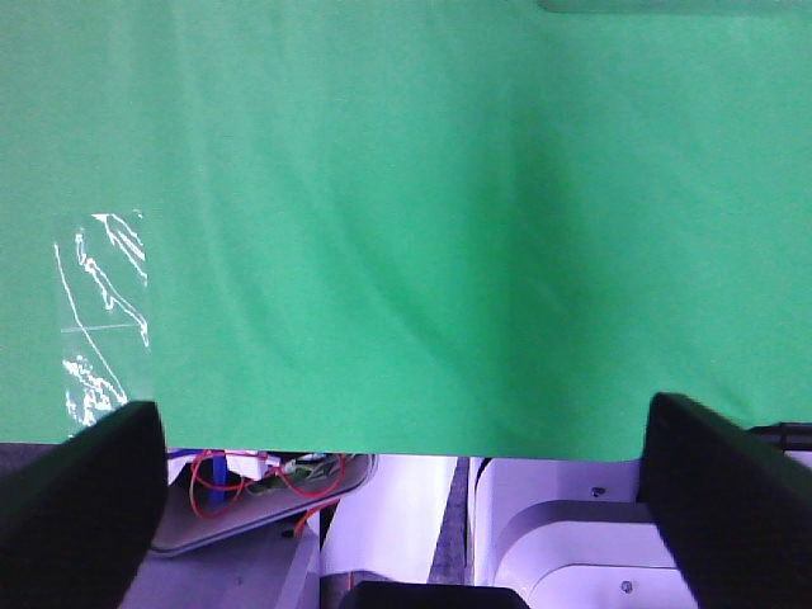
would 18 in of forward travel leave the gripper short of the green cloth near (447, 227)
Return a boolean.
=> False
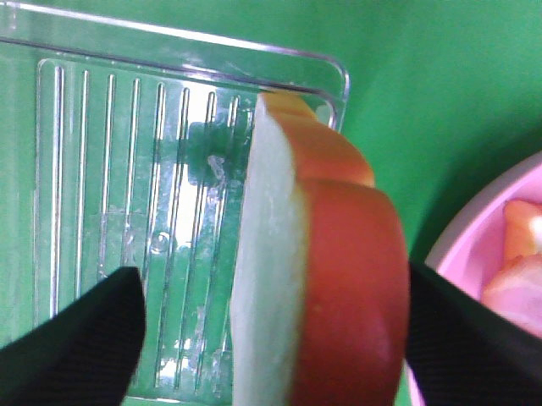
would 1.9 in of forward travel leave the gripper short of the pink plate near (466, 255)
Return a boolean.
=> True
